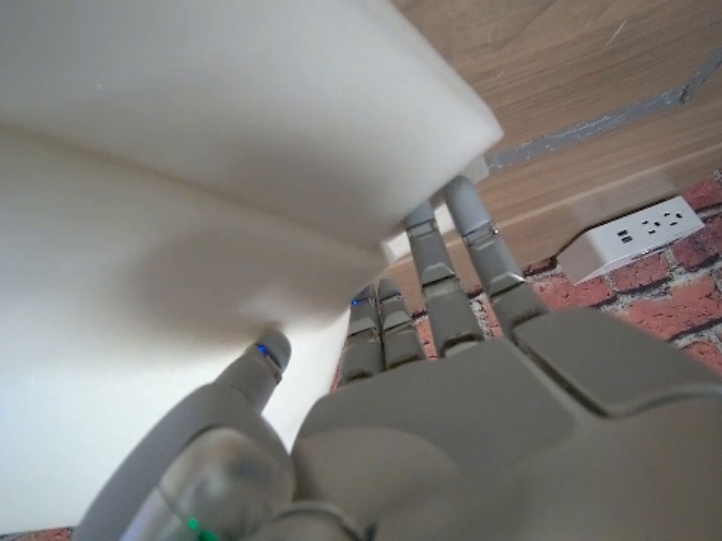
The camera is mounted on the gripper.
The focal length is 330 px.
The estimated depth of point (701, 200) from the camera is 53 cm.
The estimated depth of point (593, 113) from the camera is 20 cm.
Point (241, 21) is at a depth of 7 cm.
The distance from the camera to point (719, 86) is 23 cm.
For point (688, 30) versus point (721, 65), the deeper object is point (721, 65).
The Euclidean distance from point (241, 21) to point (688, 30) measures 22 cm.
